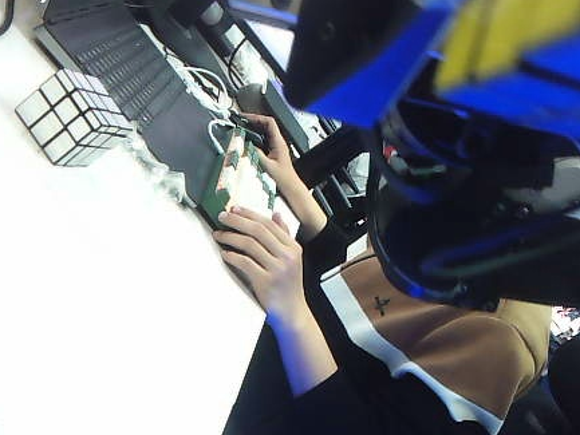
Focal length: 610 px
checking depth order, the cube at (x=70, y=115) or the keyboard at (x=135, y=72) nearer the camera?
the cube
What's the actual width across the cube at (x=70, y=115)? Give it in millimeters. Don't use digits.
seventy-four millimetres
